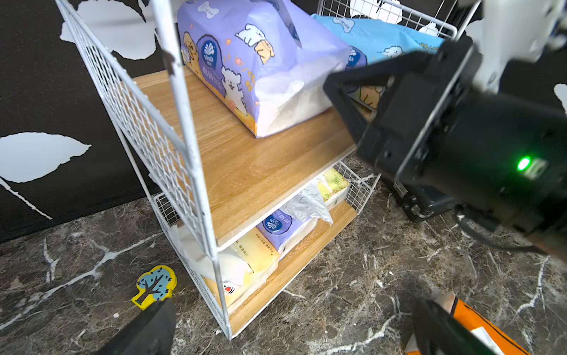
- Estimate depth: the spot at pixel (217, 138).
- 196 mm
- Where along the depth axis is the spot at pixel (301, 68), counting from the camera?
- 183 mm
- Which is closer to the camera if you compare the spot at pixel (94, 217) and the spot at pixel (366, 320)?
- The spot at pixel (366, 320)
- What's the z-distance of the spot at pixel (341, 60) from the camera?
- 199 mm
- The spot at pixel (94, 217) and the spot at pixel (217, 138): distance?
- 348 mm
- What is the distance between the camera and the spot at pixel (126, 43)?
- 313 mm
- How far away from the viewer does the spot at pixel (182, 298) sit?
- 350 mm
